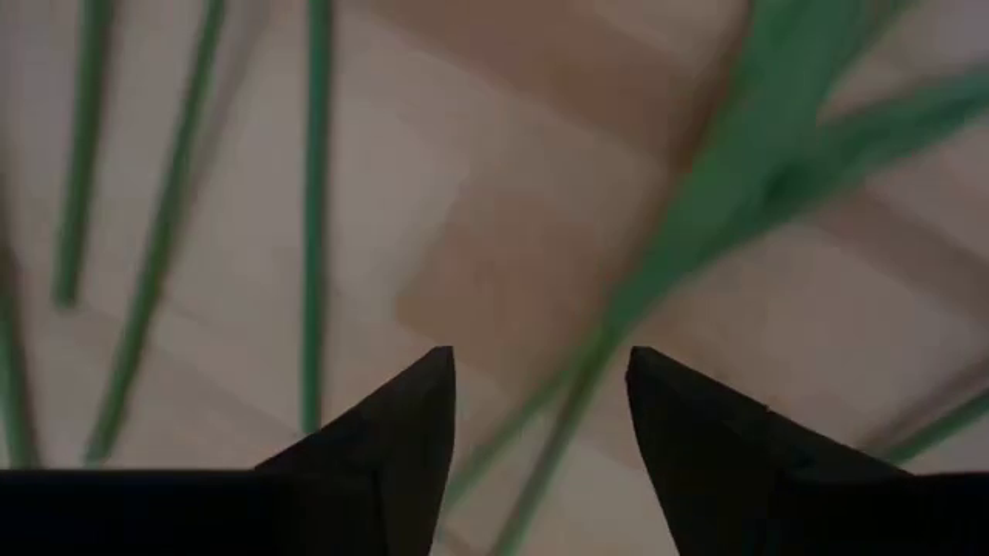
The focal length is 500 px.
Q: How far to the left or right of where the gripper is pointing is the green stem at <173, 193>? Round it. Say it as you would aloud.
A: ten centimetres left
Q: How deep is the green stem at <173, 193> relative to the fingertips, in the gripper's pointing direction? Round it. Say it as you would aloud.
A: five centimetres
Q: From the hand camera, give the green stem at <173, 193>'s vertical offset from the gripper centerline. Round it. Say it as you would aloud.
A: three centimetres up
